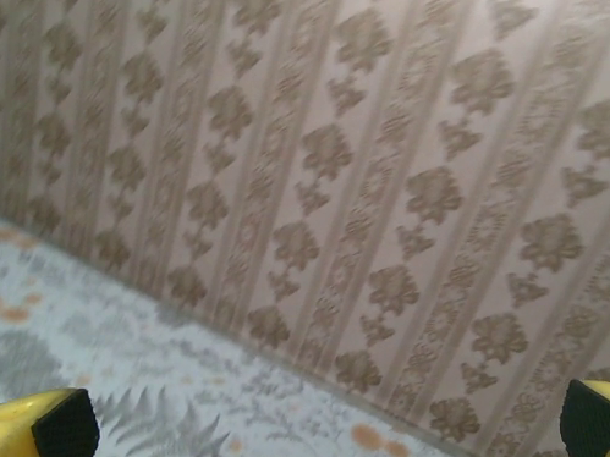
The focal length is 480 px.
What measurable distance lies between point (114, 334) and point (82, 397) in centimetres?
57.7

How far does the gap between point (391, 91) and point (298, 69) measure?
118 mm

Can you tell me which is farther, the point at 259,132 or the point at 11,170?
the point at 11,170

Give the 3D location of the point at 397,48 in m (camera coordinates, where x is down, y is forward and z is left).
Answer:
(-0.204, 0.533, -0.105)

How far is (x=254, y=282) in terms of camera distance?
0.69m

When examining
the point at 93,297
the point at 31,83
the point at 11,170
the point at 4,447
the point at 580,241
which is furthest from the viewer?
the point at 11,170

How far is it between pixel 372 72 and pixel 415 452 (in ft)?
1.52

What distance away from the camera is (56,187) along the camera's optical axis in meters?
0.78

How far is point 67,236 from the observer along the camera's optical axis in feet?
2.61

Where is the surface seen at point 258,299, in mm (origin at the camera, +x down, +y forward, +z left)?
(103, 690, 66)

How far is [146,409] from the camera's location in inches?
20.82

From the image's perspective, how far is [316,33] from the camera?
56.3 cm

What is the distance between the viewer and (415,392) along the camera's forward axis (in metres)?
0.64

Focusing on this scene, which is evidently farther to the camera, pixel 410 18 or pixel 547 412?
pixel 547 412

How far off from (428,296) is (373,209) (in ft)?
0.43

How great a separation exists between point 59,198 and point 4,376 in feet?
1.13

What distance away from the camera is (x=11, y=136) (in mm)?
782

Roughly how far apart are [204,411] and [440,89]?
453 mm

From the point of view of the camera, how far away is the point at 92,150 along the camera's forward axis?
2.396ft

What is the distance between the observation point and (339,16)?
54.8 centimetres

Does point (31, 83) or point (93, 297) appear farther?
point (31, 83)

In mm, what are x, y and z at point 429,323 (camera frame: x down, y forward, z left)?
(121, 606, -160)

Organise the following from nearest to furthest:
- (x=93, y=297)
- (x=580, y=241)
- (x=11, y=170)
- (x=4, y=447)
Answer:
(x=4, y=447)
(x=580, y=241)
(x=93, y=297)
(x=11, y=170)
